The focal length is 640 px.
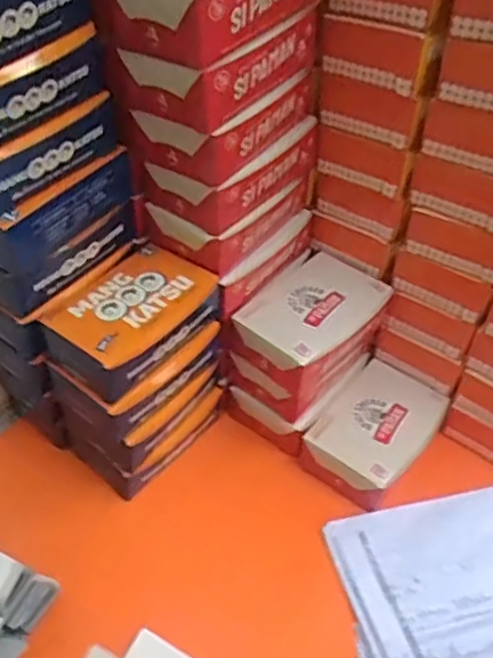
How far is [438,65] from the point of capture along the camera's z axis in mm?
637

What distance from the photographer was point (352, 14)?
641mm

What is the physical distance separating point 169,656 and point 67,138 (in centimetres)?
53.0

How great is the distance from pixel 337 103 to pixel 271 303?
0.798 feet

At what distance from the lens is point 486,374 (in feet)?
2.712

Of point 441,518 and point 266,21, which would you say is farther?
point 441,518

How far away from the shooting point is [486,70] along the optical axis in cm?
62.1

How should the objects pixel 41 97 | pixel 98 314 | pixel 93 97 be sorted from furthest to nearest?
1. pixel 98 314
2. pixel 93 97
3. pixel 41 97

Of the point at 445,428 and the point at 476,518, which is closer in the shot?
the point at 476,518

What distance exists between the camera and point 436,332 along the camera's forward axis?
0.839 metres

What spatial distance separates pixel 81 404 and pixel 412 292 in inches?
16.88

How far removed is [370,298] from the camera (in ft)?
2.684

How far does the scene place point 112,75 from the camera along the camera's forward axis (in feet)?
2.013

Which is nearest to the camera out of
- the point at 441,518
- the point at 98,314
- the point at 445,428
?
the point at 98,314

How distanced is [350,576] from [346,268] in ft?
1.236

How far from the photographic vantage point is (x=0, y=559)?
0.696 metres

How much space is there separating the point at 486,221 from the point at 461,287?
94mm

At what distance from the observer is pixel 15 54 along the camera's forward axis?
507 mm

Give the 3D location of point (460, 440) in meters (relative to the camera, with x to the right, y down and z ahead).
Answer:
(0.284, 0.149, 0.894)

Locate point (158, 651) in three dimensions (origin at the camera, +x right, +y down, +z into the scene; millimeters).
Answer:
(-92, 330, 658)

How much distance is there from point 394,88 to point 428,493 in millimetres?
559

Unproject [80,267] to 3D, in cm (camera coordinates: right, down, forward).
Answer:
(-18.4, -6.9, 69.6)
